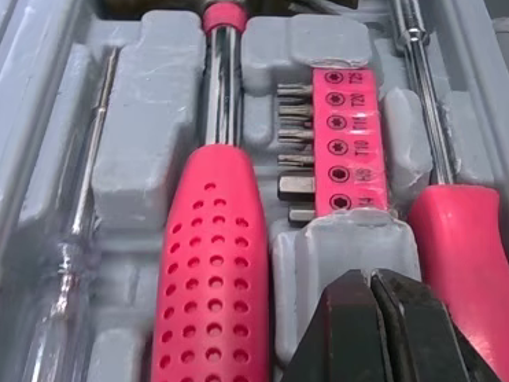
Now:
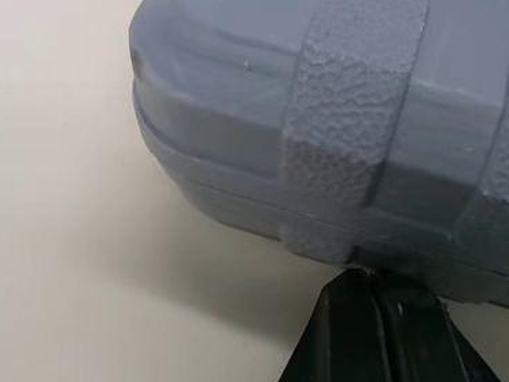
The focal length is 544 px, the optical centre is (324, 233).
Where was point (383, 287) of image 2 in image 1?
on the gripper
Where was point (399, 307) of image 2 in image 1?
on the gripper
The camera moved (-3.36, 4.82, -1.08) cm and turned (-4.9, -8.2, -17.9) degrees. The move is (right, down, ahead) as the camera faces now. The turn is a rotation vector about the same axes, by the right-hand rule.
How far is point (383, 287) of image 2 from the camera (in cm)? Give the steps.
Match in image 1: it moves with the camera, so can't triangulate
Depth by eye ≈ 7.5 cm
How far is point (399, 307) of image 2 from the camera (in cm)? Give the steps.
Match in image 1: it moves with the camera, so can't triangulate
Depth by eye ≈ 7.0 cm
